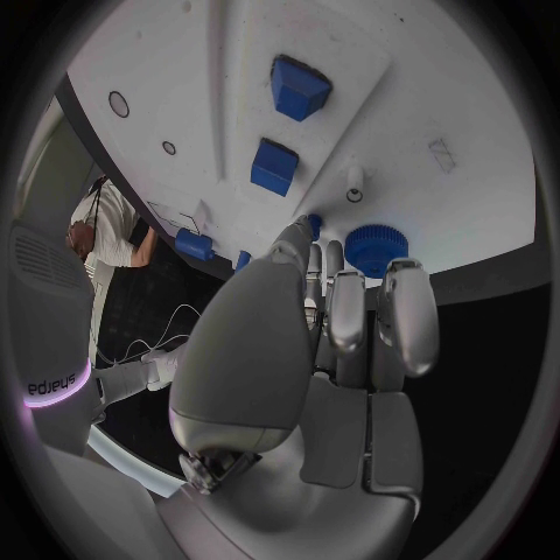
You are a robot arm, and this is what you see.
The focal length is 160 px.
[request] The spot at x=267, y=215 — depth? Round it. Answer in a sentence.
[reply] I'd estimate 14 cm.
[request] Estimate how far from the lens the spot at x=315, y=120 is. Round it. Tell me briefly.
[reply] Depth: 6 cm.
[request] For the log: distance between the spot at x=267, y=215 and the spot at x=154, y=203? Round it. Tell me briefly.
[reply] roughly 13 cm
